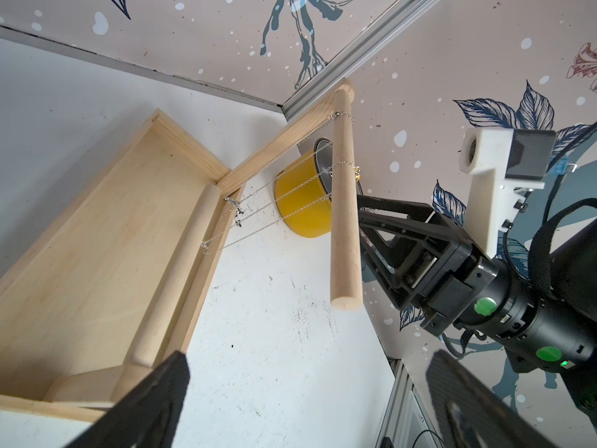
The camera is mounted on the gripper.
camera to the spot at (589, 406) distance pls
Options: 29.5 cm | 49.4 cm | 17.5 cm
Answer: 17.5 cm
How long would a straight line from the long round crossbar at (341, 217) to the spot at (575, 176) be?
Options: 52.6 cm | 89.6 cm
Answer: 52.6 cm
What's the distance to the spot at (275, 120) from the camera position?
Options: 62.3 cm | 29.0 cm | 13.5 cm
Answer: 62.3 cm
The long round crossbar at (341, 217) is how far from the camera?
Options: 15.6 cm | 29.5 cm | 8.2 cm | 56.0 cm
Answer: 15.6 cm
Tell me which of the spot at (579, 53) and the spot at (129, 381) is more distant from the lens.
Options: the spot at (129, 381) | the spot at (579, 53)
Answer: the spot at (579, 53)
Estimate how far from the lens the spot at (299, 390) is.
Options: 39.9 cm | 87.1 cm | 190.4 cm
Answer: 39.9 cm
